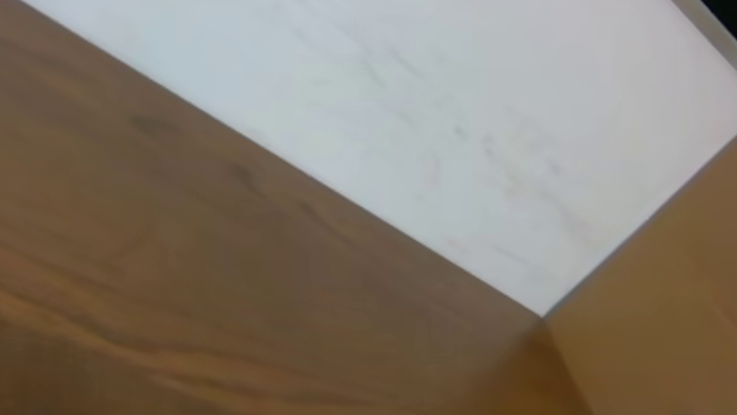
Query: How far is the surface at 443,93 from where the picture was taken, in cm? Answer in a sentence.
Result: The range from the camera to the surface at 443,93 is 61.4 cm.
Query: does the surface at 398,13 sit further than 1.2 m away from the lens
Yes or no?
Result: no
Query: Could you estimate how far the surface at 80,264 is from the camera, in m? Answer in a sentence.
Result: The distance from the camera to the surface at 80,264 is 0.324 m.
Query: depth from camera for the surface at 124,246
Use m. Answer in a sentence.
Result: The camera is separated from the surface at 124,246 by 0.360 m.
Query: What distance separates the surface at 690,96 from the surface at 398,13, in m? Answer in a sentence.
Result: The distance separating the surface at 690,96 and the surface at 398,13 is roughly 0.331 m.
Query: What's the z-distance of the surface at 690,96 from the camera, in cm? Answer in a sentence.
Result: The surface at 690,96 has a depth from the camera of 65.6 cm.
